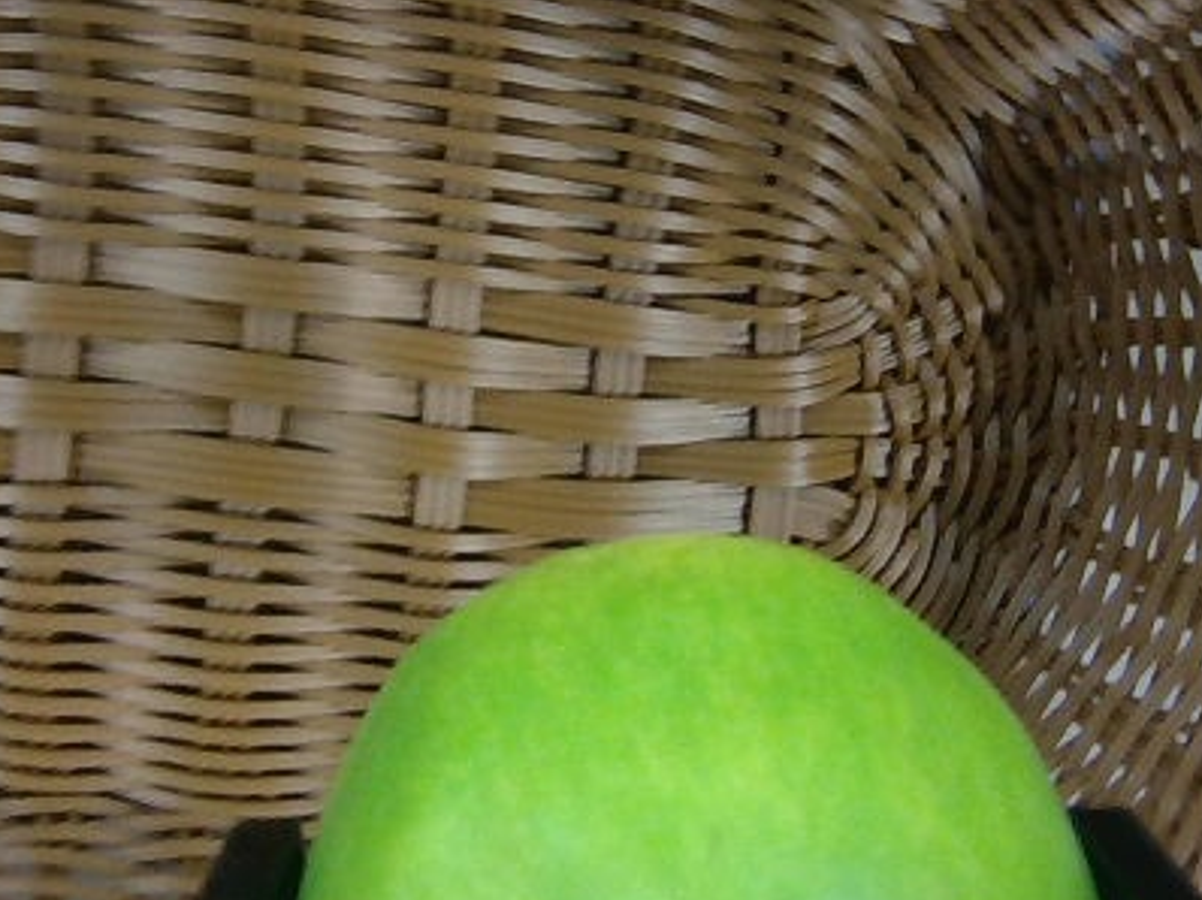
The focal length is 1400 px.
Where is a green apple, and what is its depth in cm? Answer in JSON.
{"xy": [681, 810], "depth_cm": 13.1}
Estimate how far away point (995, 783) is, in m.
0.138
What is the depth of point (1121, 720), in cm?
25.5
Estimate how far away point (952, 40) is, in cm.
24.9
